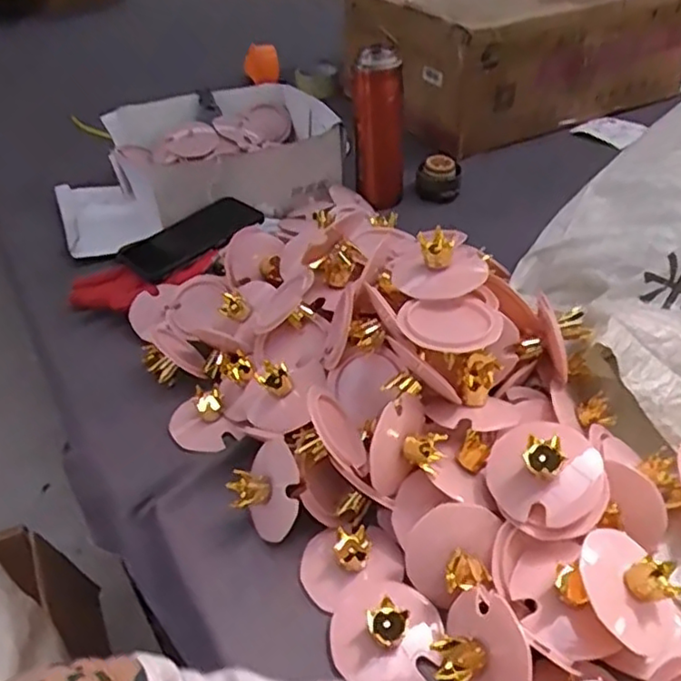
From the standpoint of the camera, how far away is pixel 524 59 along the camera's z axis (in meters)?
1.022

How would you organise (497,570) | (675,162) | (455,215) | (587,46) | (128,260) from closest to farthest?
(497,570) → (675,162) → (128,260) → (455,215) → (587,46)

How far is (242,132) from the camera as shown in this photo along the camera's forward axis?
3.479ft

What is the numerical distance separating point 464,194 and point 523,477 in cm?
60.1

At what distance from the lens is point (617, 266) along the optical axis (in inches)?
27.87

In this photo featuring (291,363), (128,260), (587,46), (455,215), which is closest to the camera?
(291,363)

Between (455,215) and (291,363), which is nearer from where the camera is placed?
(291,363)

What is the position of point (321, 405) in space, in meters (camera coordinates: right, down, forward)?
(-0.015, 0.051, 0.505)

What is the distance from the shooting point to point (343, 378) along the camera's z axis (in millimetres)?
558

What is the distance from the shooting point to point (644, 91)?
1.198 metres

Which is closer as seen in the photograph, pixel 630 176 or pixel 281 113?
pixel 630 176

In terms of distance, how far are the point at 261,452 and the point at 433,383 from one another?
15.4 centimetres

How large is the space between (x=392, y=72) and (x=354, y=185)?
184 millimetres

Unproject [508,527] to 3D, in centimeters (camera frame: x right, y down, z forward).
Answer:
(11.7, 13.0, 45.0)

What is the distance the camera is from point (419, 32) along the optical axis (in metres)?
1.014

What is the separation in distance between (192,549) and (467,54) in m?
0.804

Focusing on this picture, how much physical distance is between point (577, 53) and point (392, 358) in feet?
2.658

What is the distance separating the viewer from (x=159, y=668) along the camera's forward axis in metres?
0.299

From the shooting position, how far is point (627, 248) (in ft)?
2.317

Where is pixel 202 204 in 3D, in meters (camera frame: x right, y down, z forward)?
(-0.192, -0.188, 0.895)

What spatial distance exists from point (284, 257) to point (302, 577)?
0.355 metres

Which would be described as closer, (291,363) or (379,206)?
(291,363)

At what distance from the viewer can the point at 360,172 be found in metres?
0.946
